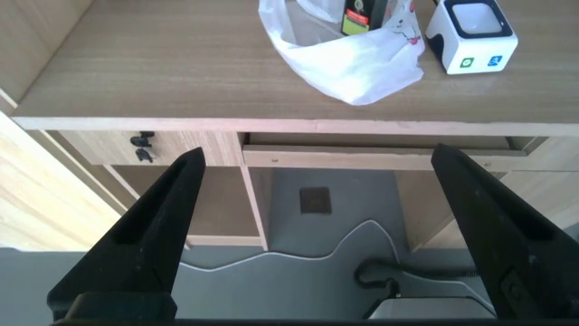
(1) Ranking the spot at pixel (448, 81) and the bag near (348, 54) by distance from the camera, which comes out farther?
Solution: The spot at pixel (448, 81) lies farther out.
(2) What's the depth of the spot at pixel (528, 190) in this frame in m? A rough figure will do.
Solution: 0.63 m or so.
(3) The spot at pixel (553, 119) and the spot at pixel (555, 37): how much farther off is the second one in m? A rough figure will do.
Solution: Close to 0.11 m.
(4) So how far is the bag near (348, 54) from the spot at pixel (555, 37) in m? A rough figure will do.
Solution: Around 0.45 m, point to point.
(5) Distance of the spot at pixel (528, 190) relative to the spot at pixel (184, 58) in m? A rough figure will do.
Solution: I'd say 0.74 m.
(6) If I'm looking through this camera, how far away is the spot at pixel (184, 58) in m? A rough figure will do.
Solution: 0.50 m.
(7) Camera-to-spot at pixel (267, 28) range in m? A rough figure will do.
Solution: Roughly 0.40 m.
